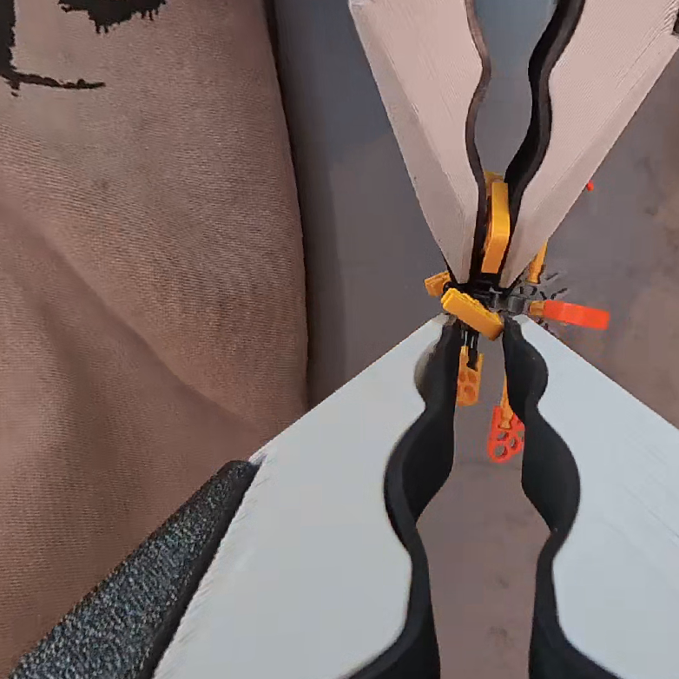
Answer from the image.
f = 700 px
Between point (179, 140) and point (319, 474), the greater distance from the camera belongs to point (179, 140).
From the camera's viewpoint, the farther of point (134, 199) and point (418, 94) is point (134, 199).
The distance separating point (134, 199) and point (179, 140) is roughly 3.1 cm.
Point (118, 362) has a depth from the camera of 27.0 cm.
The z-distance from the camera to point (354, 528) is 8.5 cm.
